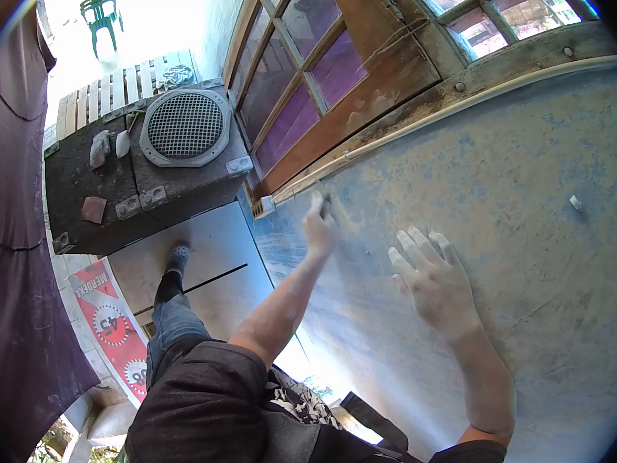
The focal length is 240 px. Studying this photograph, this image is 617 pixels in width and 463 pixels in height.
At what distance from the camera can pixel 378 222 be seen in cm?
42.4

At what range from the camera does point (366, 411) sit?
1.046ft

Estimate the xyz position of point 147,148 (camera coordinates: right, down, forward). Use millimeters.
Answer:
(-538, -282, 624)

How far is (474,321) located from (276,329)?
31.0cm

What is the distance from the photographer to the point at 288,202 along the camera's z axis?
0.741 metres

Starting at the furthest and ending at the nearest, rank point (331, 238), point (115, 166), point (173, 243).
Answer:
point (173, 243), point (115, 166), point (331, 238)

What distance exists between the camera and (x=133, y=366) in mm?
914

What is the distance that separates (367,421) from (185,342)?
0.406 metres

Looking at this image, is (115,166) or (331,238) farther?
(115,166)

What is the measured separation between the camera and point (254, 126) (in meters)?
0.865

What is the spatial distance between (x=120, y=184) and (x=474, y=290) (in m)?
0.958

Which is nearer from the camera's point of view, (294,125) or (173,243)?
(294,125)

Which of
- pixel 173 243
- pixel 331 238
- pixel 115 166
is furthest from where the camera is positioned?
pixel 173 243

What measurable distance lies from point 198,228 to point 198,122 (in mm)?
682

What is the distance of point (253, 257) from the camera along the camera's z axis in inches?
53.82

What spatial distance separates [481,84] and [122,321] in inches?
62.72

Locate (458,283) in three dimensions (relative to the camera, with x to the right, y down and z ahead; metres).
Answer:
(0.203, 0.069, 0.268)

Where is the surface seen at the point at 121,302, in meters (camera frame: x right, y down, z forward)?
(-1.023, 0.378, 0.953)

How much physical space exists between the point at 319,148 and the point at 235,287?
1106mm

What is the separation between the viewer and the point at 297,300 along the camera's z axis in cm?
41.9

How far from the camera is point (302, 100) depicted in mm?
582

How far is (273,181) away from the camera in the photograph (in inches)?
30.99

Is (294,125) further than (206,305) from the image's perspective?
No
